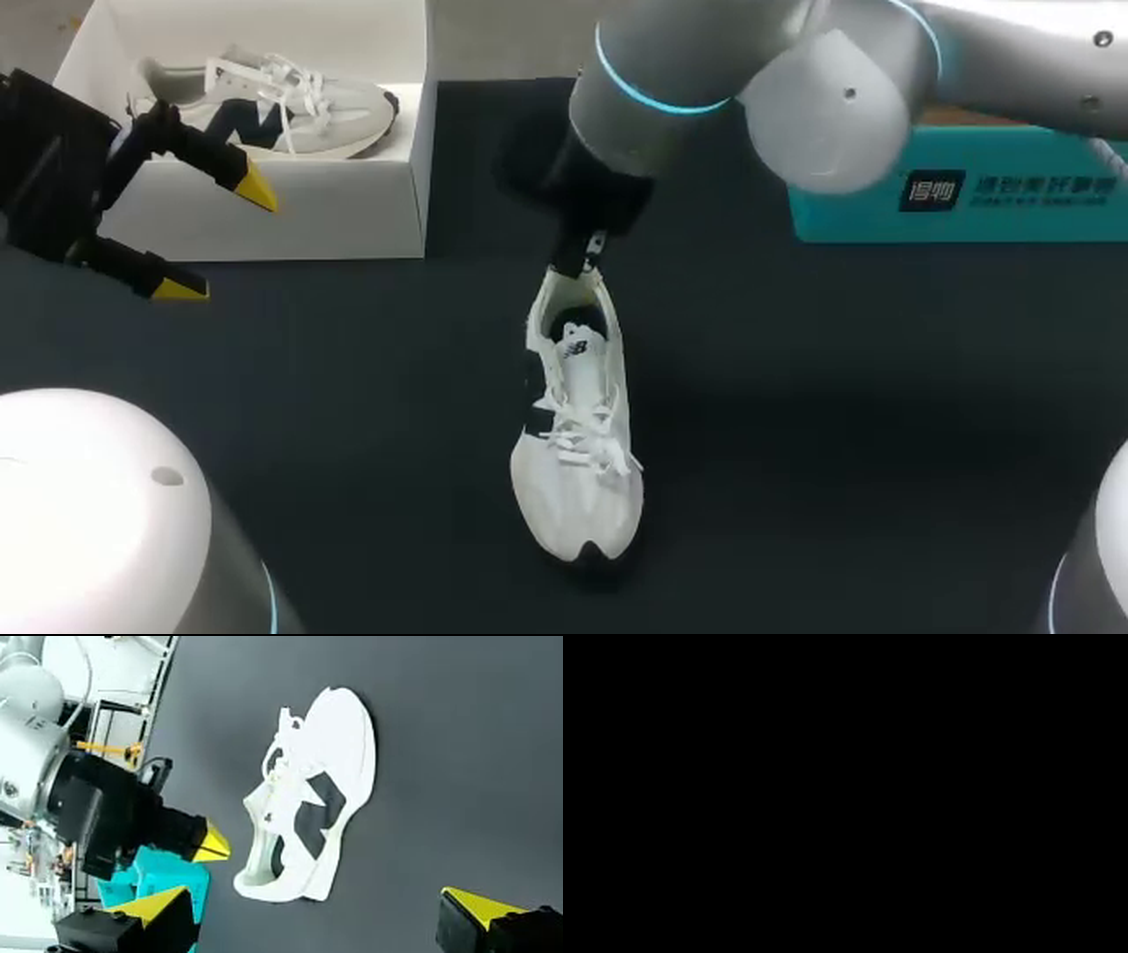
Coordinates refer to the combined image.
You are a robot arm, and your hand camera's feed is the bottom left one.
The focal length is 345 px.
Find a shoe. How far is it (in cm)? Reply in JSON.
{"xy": [307, 792], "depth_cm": 50.2}
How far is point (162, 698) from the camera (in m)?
1.040
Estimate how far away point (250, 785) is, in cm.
60.9
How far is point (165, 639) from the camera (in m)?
3.001
